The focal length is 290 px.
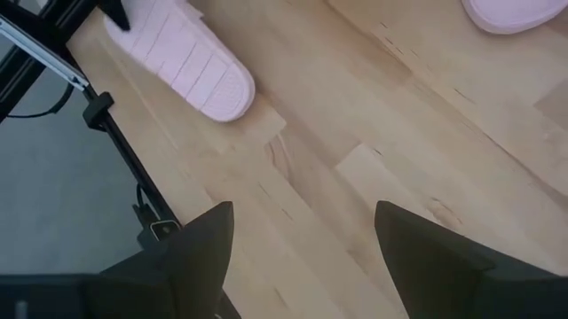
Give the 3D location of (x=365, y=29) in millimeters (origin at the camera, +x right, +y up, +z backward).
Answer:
(101, 155, -338)

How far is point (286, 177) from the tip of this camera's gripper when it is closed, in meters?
0.238

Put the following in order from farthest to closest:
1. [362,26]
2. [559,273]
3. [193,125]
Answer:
[193,125]
[362,26]
[559,273]

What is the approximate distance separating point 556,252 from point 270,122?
31.0 centimetres

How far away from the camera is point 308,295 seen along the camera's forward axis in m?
0.320

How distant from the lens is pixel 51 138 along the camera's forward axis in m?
0.507

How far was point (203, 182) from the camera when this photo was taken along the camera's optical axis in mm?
385

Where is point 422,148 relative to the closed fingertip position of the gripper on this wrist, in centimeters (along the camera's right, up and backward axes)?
(14.0, 3.1, -19.2)

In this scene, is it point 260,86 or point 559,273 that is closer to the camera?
point 559,273

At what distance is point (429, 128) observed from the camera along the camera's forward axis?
301mm

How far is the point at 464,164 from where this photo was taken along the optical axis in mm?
286

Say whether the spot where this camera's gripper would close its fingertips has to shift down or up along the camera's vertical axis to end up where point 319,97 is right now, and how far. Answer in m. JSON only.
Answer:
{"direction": "up", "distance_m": 0.094}

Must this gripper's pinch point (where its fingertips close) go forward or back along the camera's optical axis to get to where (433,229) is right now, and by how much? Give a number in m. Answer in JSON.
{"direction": "back", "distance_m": 0.029}

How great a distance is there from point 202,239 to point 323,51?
32.7 centimetres

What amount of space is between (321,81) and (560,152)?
24.2 centimetres

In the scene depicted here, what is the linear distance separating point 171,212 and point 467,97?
1.262 feet

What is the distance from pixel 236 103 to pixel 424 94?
21.4cm

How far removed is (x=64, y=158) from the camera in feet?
1.606

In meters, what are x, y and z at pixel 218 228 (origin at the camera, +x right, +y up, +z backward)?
(-0.018, -0.020, -0.084)

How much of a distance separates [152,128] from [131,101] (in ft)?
0.217

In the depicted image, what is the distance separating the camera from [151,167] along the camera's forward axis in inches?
16.48

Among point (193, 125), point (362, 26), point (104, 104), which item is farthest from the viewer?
point (104, 104)

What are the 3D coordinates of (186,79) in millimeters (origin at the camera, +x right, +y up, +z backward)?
(-116, 101, -357)

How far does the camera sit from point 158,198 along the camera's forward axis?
1.334 ft

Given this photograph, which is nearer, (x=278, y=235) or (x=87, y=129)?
(x=278, y=235)

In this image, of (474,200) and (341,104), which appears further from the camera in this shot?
(341,104)

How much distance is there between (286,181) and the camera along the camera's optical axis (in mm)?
347
